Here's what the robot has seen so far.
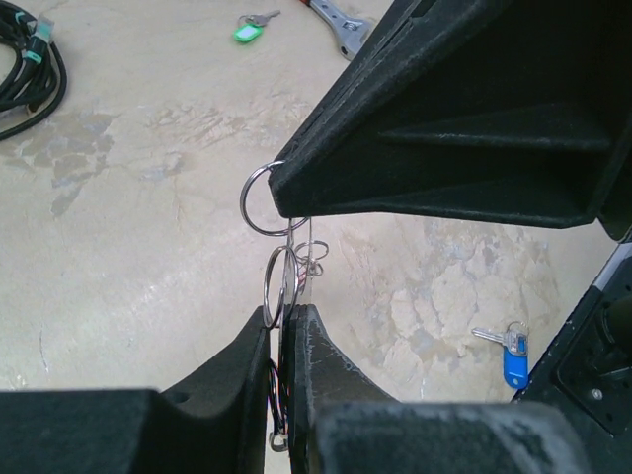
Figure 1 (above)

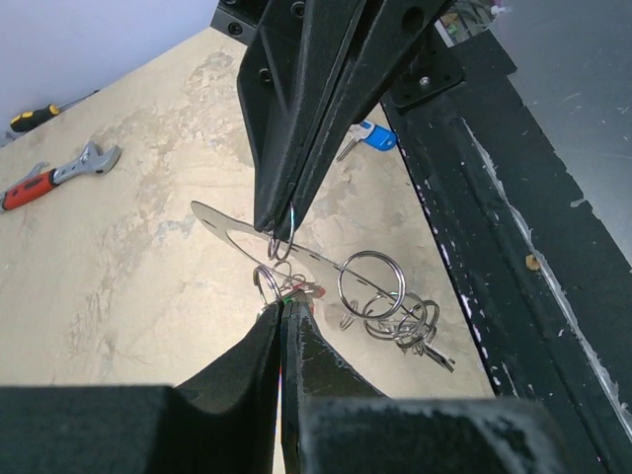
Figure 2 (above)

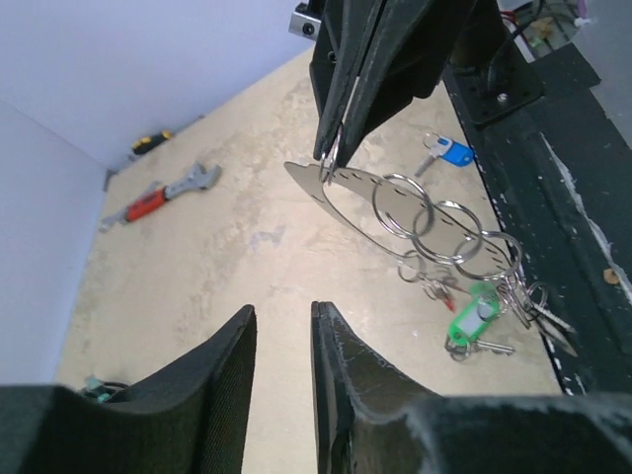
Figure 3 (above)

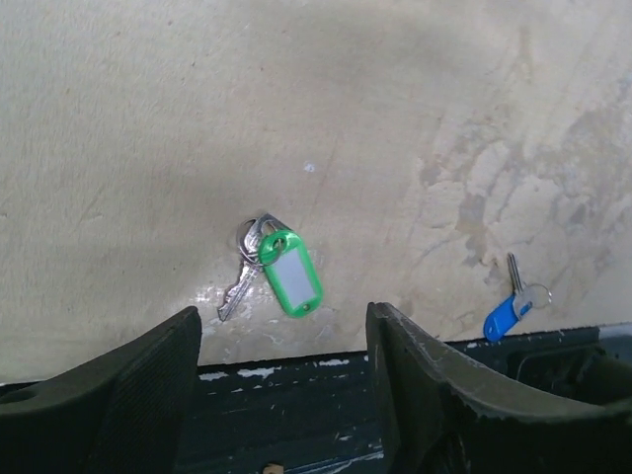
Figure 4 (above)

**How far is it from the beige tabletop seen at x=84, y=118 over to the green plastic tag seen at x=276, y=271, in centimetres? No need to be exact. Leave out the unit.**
10

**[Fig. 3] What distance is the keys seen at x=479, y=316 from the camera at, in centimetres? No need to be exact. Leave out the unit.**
35

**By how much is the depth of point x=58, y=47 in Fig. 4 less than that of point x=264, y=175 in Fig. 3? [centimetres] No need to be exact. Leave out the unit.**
47

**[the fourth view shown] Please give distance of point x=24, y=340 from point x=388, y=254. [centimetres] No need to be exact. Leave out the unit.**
17

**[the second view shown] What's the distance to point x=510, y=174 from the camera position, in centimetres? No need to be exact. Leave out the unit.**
35

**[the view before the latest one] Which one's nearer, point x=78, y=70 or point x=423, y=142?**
point x=423, y=142

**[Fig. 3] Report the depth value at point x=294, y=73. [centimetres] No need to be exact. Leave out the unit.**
70

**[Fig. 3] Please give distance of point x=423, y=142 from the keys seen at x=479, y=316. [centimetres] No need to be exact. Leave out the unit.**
21

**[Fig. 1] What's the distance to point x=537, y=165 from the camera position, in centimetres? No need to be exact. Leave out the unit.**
11

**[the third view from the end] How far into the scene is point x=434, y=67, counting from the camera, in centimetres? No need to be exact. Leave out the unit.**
42

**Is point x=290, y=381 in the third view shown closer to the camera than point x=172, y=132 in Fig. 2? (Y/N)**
Y.

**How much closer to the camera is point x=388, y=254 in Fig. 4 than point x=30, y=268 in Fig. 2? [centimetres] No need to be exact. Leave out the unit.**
33

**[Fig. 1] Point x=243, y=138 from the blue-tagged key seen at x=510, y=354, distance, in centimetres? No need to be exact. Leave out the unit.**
32

